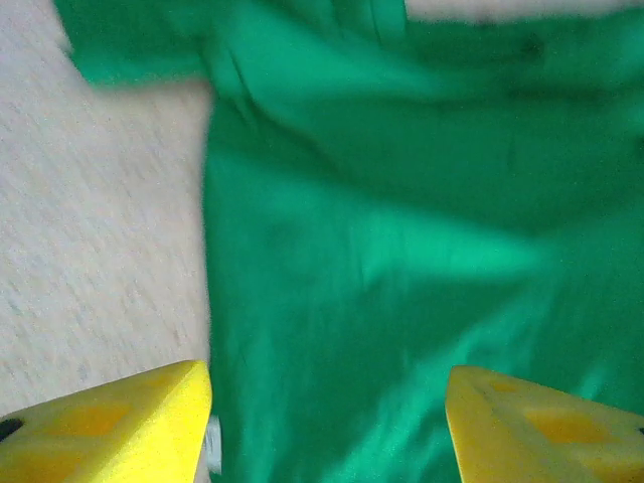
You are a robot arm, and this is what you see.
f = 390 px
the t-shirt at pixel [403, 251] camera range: 0.27 m.
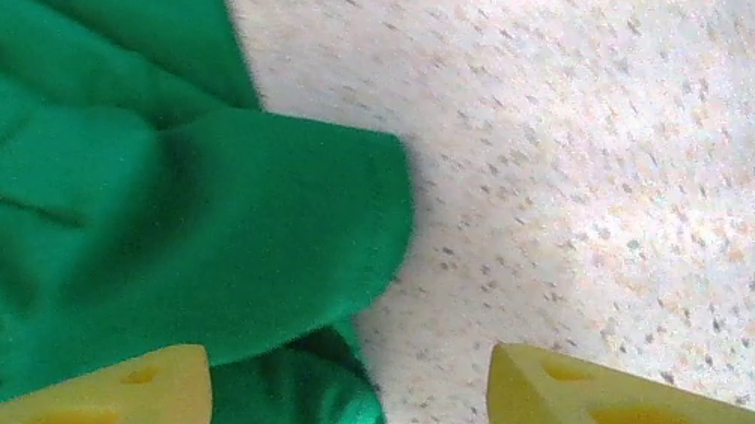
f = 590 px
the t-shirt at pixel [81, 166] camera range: 0.22 m.
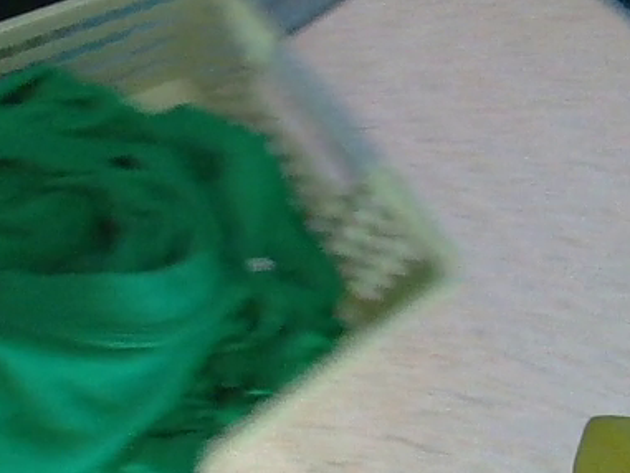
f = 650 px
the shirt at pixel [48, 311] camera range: 0.21 m.
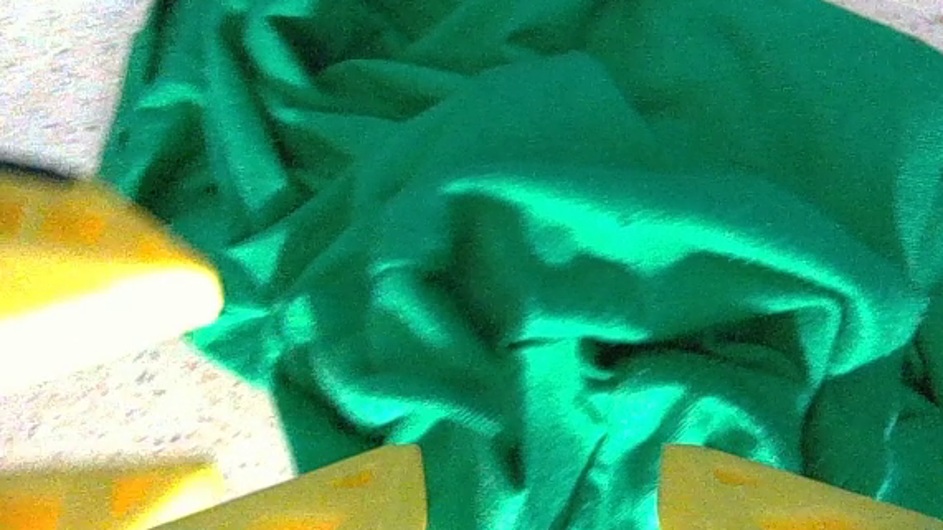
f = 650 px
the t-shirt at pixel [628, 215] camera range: 0.13 m.
